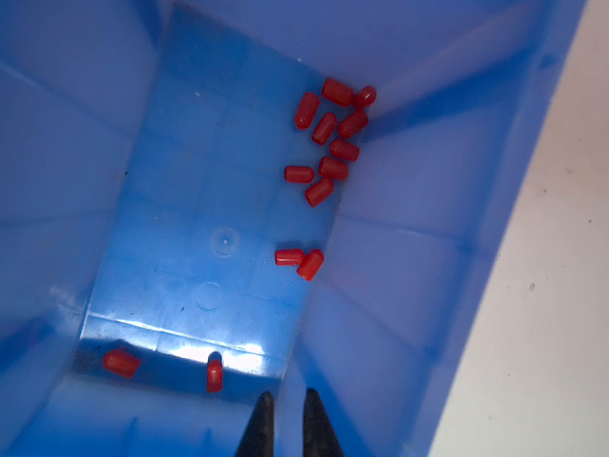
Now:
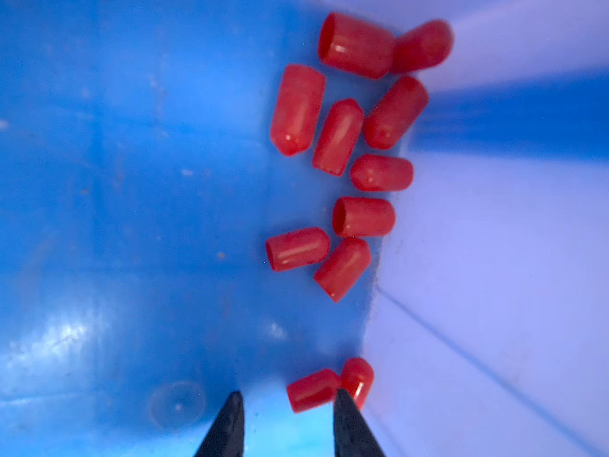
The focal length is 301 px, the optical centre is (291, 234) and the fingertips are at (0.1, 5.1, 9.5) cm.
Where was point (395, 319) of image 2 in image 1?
[343, 225]
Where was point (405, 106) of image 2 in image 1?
[357, 121]
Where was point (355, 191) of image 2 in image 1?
[330, 156]
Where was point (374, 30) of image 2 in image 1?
[344, 86]
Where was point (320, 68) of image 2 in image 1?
[319, 96]
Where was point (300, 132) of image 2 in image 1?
[306, 122]
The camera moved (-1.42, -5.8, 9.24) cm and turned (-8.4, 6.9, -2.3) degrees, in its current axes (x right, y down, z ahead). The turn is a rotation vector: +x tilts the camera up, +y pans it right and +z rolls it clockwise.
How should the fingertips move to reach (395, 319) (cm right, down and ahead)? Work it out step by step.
Same point in image 1: (343, 225)
Lens distortion: small
Without the rotation = (343, 225) rotated by (8.4, -6.9, 2.3) degrees = (308, 182)
Shift in y = 182 - 319 = -137 px
Pixels from centre = 182 - 234 = -52 px
Depth = (focal length * move down - pixels from centre * move ahead) / shift = (301 * (-5.8) - (-52) * 9.24) / (-137) = (-1745.8 - (-480.48)) / (-137) = -1265.32 / (-137) = 9.2 cm
Right of the camera: about 3.2 cm
Down from the camera: about 2.4 cm
Offset = (right, down, depth) - fingertips = (3.2, 2.4, 9.2) - (0.1, 5.1, 9.5) = (3.1, -2.7, -0.3) cm
Between the fingers? no
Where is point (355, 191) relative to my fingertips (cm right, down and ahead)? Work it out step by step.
Same point in image 1: (330, 156)
Lens distortion: small, but non-square pixels can throw off triangulation
Estimated depth: about 9.4 cm
Right of the camera = (x - centre x) * depth / focal length = (355 - 291) * 9.4 / 301 = 2.0 cm
Down from the camera = (y - centre y) * depth / focal length = (191 - 234) * 9.4 / 301 = -1.3 cm
Offset = (right, down, depth) - fingertips = (2.0, -1.3, 9.4) - (0.1, 5.1, 9.5) = (1.9, -6.4, -0.1) cm
Between the fingers? no
